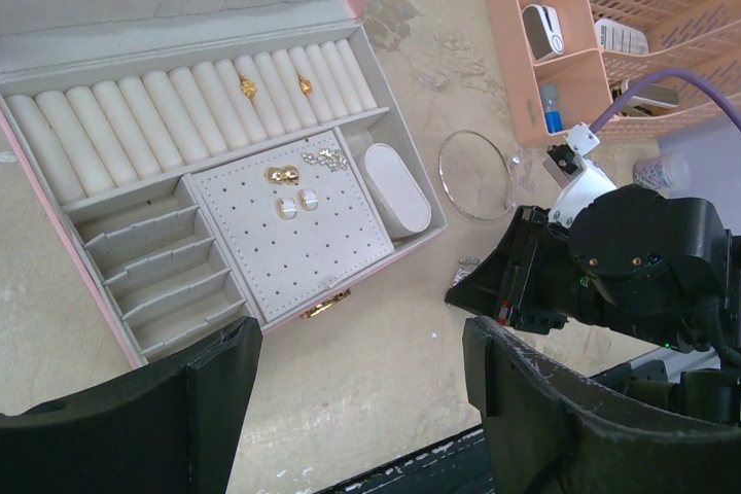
Which side of the box near x=64, y=45 are the jaws on in the picture, left or right? Answer: Right
Toward which side edge of the image should the lid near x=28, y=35 be moved to line up with the gripper? Answer: Right
